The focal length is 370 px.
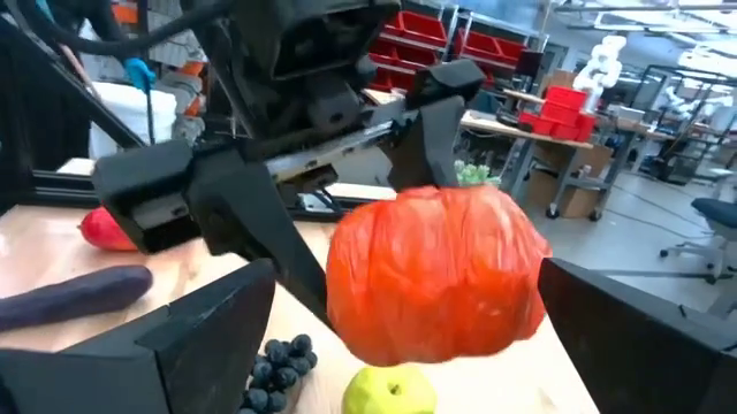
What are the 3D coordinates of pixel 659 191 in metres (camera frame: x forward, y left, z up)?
(4.814, -3.778, 0.230)

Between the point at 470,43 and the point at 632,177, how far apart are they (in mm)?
3018

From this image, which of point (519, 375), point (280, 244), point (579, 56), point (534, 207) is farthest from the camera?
point (579, 56)

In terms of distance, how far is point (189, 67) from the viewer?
253.8 cm

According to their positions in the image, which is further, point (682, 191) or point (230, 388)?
point (682, 191)

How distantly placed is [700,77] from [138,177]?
607.3 centimetres

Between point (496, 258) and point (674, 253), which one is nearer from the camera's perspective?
point (496, 258)

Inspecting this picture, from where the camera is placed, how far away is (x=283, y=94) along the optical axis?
0.163 m

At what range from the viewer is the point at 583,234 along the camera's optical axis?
307.6cm

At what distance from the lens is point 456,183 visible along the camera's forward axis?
0.179 m

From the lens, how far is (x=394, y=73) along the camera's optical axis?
3771mm

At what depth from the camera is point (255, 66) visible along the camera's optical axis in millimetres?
164

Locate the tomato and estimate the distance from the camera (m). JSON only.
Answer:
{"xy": [438, 276], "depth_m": 0.109}

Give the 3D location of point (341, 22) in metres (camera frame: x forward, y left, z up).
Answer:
(0.139, 0.011, 0.070)

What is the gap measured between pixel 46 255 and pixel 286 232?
0.435 meters

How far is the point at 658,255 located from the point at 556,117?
145.2cm

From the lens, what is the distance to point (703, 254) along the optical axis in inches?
122.66

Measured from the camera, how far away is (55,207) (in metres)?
0.505
